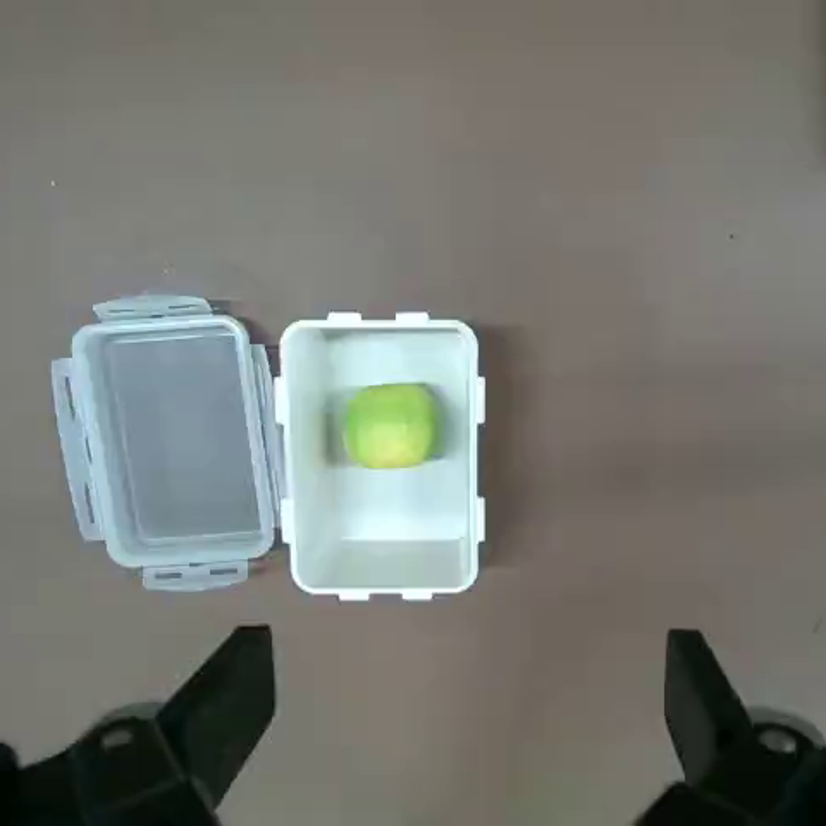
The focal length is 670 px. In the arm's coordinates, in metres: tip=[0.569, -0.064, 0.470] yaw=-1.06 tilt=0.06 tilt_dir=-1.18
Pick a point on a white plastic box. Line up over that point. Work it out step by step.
White plastic box: at (386, 568)
Where the gripper would land: (478, 424)
Offset right in the picture ~ -0.081 m
Offset up in the picture ~ -0.131 m
Picture right, in the arm's axes = (cos(yaw), sin(yaw)) = (cos(-1.06), sin(-1.06)) = (0.489, -0.872)
Picture up, in the arm's axes = (-sin(yaw), cos(yaw)) = (0.872, 0.489)
Move = offset right * picture right + offset up * picture up = -0.081 * (0.489, -0.872) + (-0.131) * (0.872, 0.489) = (-0.154, 0.007) m
New position = tip + move = (0.569, -0.064) + (-0.154, 0.007) = (0.415, -0.057) m
Distance to move = sqrt((-0.154)**2 + 0.007**2) = 0.154 m
Lined up to begin with (within 0.02 m)? 0.154 >= 0.02, so no
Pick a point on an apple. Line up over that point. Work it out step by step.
Apple: at (389, 425)
Where the gripper would land: (478, 424)
Offset right in the picture ~ -0.069 m
Offset up in the picture ~ 0.000 m
Picture right, in the arm's axes = (cos(yaw), sin(yaw)) = (cos(-1.06), sin(-1.06)) = (0.489, -0.872)
Picture up, in the arm's axes = (-sin(yaw), cos(yaw)) = (0.872, 0.489)
Move = offset right * picture right + offset up * picture up = -0.069 * (0.489, -0.872) + 0.000 * (0.872, 0.489) = (-0.034, 0.060) m
New position = tip + move = (0.569, -0.064) + (-0.034, 0.060) = (0.535, -0.004) m
Distance to move = sqrt((-0.034)**2 + 0.060**2) = 0.069 m
Lined up to begin with (within 0.02 m)? 0.069 >= 0.02, so no
